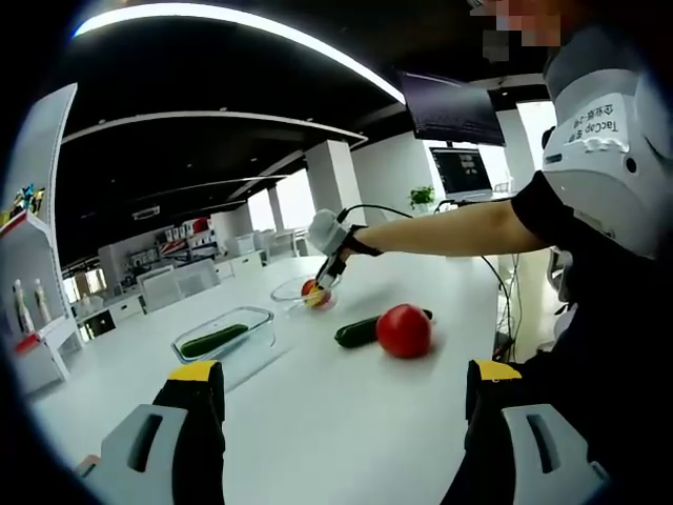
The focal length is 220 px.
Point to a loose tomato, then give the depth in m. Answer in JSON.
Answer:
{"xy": [404, 329], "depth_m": 0.263}

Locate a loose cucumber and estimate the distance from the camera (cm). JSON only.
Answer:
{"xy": [357, 331], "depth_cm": 33.2}

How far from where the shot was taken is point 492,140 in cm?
81.1

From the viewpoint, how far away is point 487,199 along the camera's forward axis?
2.335 feet

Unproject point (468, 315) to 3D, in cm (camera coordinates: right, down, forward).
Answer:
(21.3, 10.1, 32.9)

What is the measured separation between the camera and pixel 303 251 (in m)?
3.19

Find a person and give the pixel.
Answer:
[610,210]

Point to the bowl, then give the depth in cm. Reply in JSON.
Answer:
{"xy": [287, 289], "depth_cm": 55.0}

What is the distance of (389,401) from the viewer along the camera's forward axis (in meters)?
0.21

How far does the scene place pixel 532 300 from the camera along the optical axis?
1385 millimetres

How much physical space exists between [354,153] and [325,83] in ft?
9.13

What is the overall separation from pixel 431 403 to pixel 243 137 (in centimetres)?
426.1

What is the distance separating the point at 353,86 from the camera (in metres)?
2.71

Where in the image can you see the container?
(259, 335)

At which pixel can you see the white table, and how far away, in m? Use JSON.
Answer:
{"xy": [347, 421], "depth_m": 0.190}

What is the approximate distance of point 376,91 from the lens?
2.92 m

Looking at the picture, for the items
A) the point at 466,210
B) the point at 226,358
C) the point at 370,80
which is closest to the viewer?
the point at 226,358

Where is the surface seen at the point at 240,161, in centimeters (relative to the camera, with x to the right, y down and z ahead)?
(-230.1, -208.6, 422.1)

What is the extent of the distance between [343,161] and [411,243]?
4.49m

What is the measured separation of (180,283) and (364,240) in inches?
41.19

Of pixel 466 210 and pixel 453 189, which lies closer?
pixel 466 210

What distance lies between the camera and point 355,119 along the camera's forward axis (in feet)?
12.58
